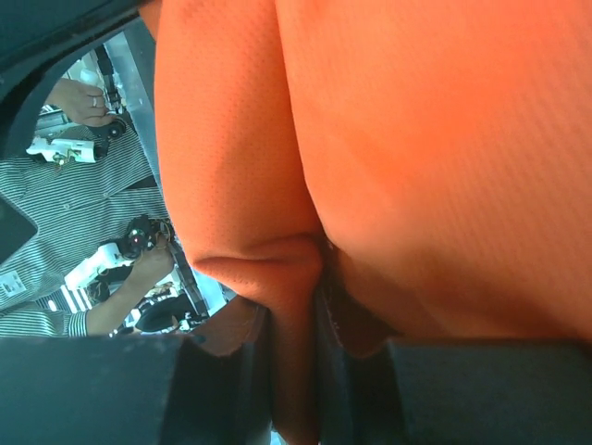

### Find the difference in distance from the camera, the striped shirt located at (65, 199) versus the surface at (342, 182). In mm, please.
From the viewpoint, the striped shirt located at (65, 199) is farther than the surface at (342, 182) by approximately 860 mm.

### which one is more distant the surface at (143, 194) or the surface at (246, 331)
Seen from the camera, of the surface at (143, 194) and the surface at (246, 331) the further one is the surface at (143, 194).

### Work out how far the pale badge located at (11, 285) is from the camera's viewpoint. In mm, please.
Seen from the camera, the pale badge located at (11, 285) lies at a depth of 915 mm.

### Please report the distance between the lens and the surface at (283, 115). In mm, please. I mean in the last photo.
The photo places the surface at (283, 115) at a depth of 96 mm.

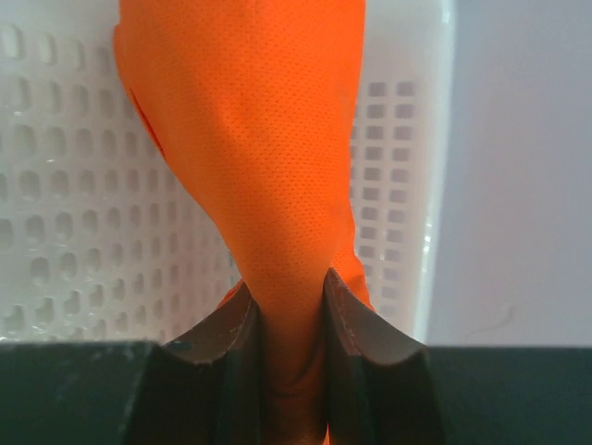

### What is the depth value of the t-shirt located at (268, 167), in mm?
The photo places the t-shirt located at (268, 167) at a depth of 90 mm.

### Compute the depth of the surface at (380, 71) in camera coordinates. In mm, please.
The range from the camera to the surface at (380, 71) is 169 mm.

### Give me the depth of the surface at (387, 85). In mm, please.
The surface at (387, 85) sits 169 mm from the camera.

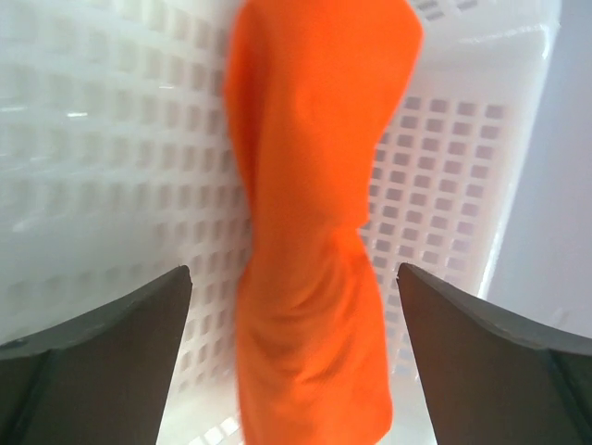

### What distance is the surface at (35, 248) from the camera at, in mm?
The camera is separated from the surface at (35, 248) by 126 mm.

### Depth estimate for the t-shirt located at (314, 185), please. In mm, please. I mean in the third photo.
The range from the camera to the t-shirt located at (314, 185) is 138 mm.

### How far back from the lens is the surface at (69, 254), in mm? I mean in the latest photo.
From the lens, the surface at (69, 254) is about 135 mm away.

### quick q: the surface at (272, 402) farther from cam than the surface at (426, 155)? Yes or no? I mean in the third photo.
no

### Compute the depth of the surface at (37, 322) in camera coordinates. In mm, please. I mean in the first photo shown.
The camera is separated from the surface at (37, 322) by 876 mm.

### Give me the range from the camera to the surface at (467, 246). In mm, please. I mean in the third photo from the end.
The photo places the surface at (467, 246) at a depth of 71 mm.

